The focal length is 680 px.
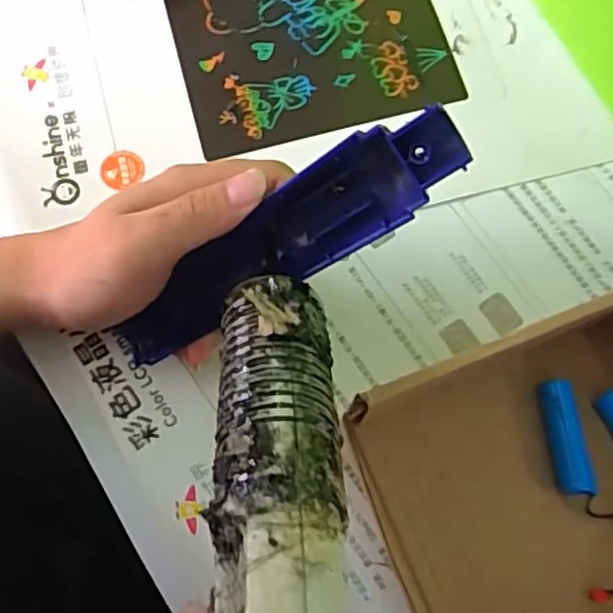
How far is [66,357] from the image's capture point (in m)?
0.325

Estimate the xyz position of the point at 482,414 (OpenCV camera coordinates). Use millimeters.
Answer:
(84, 51, 323)

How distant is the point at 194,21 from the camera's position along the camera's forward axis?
0.383m

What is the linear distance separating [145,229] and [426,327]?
15.0 cm

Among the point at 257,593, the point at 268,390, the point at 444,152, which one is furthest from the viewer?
the point at 444,152

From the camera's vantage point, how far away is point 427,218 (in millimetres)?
352

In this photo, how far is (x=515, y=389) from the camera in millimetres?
326

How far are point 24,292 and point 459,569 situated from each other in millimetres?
225

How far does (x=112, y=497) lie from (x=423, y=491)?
0.471 feet

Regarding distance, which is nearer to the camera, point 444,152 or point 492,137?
point 444,152

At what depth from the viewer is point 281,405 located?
0.669 ft

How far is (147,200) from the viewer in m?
0.266

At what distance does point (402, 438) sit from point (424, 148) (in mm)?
136

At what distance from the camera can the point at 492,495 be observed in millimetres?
315

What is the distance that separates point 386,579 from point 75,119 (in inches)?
11.02

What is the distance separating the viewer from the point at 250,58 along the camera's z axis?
376mm

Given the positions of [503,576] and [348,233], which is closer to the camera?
[348,233]

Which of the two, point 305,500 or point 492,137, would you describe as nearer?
point 305,500

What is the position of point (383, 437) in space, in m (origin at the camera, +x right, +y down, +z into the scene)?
(0.036, 0.061, 0.314)

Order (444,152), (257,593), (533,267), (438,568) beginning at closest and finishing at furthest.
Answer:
1. (257,593)
2. (444,152)
3. (438,568)
4. (533,267)

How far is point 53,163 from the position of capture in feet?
1.152

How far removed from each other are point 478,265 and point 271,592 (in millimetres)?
227

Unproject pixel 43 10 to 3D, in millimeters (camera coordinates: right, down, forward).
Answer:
(-148, -166, 379)
